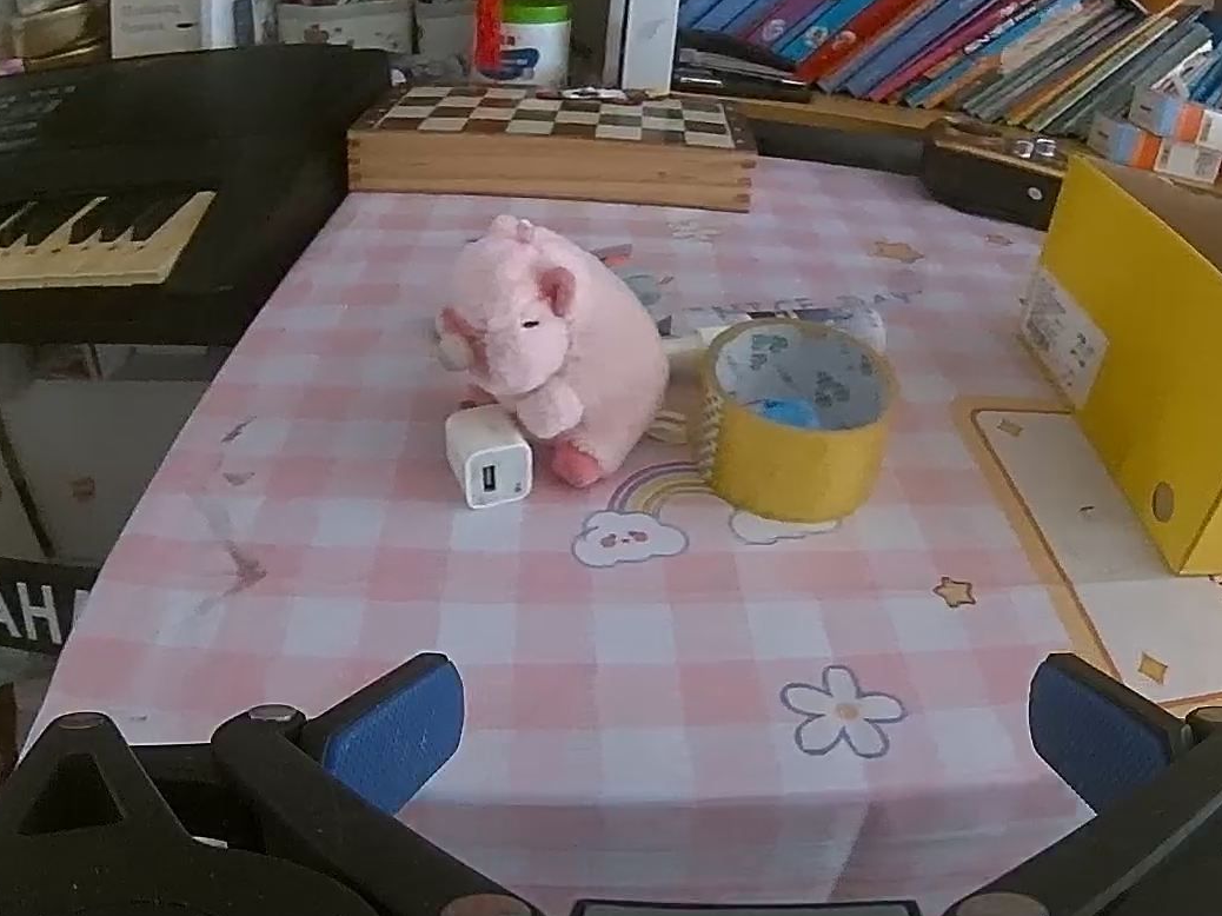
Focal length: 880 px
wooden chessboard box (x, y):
(551, 145)
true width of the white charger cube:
0.033 m
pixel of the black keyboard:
(45, 199)
